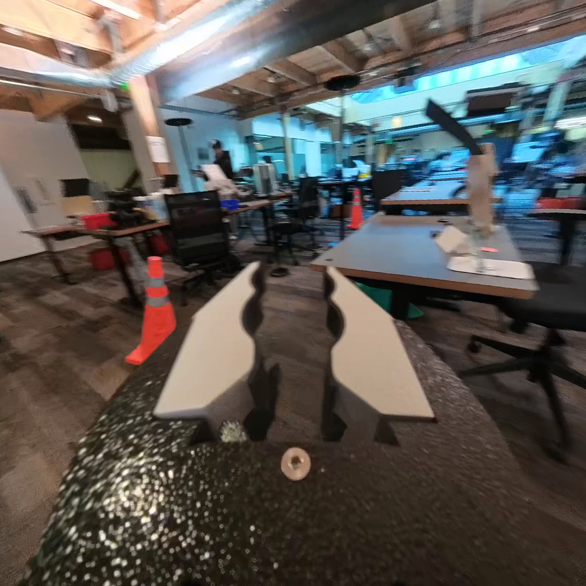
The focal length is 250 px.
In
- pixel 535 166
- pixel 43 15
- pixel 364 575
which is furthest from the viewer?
pixel 535 166

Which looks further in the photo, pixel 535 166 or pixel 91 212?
pixel 535 166

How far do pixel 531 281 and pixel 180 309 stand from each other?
238.8 cm

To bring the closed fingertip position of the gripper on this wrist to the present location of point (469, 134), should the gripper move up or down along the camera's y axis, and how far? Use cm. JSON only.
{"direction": "up", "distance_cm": 46.0}

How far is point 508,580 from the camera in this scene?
0.037m

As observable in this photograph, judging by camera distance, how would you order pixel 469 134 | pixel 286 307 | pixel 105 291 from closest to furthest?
pixel 469 134
pixel 286 307
pixel 105 291

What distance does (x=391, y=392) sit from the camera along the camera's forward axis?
0.068m

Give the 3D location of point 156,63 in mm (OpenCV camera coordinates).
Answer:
(-1981, -3335, 3566)

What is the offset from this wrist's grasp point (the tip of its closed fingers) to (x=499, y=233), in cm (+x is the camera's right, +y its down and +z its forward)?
(106.9, -29.4, 112.0)

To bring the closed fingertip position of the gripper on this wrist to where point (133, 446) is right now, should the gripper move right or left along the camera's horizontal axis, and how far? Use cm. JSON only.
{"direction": "left", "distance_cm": 3.6}

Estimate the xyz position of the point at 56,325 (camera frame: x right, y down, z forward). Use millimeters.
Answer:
(-2181, 297, 2268)

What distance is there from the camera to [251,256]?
366.1 centimetres

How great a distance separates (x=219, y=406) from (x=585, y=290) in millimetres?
1402

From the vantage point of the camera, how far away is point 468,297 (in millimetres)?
930

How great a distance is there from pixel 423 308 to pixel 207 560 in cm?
219.8

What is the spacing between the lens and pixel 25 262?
4626 millimetres

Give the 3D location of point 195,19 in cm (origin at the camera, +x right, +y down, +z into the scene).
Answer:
(-114.5, -321.1, 288.8)

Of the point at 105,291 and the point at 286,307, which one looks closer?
the point at 286,307

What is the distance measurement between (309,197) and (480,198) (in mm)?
3628

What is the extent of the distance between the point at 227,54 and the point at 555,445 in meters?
5.093

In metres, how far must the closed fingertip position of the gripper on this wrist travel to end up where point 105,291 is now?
3.557

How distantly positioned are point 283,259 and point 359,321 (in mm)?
3378

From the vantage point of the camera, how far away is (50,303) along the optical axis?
272.8cm

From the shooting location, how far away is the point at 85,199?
323.2 centimetres

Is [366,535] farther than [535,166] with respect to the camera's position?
No

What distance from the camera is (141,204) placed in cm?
229.5

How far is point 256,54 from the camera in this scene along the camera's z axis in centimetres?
327.8
